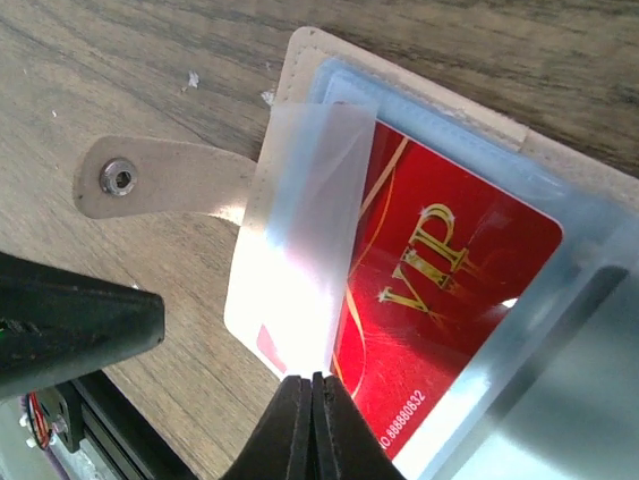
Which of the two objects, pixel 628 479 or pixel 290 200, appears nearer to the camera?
pixel 628 479

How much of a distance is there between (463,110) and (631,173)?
0.100 ft

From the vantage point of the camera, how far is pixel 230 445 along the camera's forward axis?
7.59 inches

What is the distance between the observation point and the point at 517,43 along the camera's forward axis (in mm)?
81

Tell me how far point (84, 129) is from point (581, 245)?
0.195 meters

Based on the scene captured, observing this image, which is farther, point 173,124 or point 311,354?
point 173,124

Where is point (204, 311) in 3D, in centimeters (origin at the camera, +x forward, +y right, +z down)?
(17.4, -4.6, 2.8)

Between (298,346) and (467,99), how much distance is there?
8.2cm

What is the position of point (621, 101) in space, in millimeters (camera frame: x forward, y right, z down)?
(74, 50, -23)

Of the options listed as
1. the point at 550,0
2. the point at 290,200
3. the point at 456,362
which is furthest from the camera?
the point at 290,200

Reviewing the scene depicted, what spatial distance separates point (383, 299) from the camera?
106 millimetres

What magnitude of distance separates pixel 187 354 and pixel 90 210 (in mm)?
105

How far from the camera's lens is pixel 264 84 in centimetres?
12.0

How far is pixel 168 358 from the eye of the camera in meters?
0.206

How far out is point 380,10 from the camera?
0.094m

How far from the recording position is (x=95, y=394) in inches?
11.65

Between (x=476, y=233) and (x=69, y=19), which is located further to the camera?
(x=69, y=19)

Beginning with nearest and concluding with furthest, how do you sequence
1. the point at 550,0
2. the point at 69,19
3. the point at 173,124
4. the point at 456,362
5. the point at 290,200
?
1. the point at 550,0
2. the point at 456,362
3. the point at 290,200
4. the point at 173,124
5. the point at 69,19

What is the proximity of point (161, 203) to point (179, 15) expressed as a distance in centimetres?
6.1

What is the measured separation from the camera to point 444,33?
0.288 feet

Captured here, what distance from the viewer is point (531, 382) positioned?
0.092 metres

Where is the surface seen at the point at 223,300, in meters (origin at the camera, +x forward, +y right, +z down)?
(0.163, -0.036, 0.022)

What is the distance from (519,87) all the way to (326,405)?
2.67 inches
